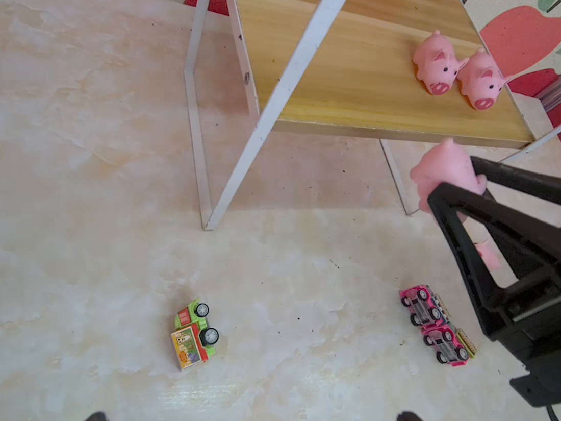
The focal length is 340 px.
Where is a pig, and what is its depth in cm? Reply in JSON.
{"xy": [436, 61], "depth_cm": 28.6}
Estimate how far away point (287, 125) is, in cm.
23.4
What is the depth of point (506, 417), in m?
0.394
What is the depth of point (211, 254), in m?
0.350
